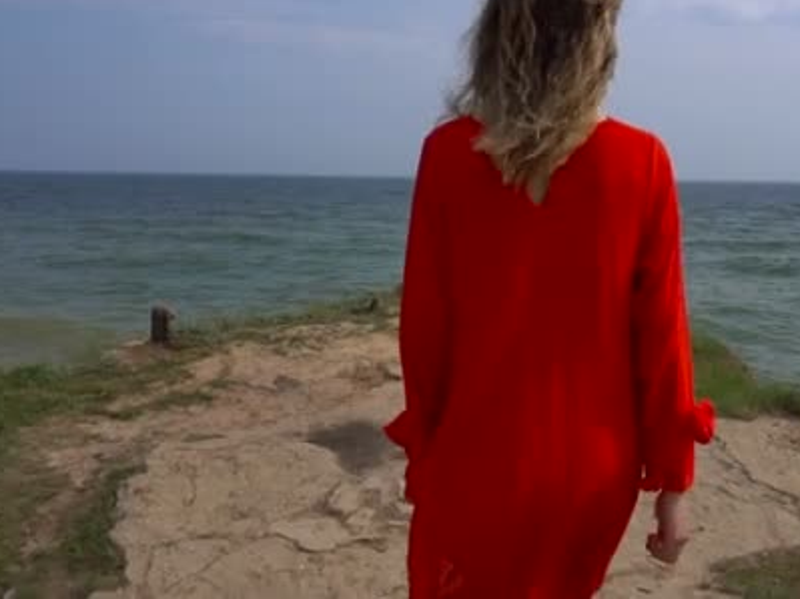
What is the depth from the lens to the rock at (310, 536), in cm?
432.4
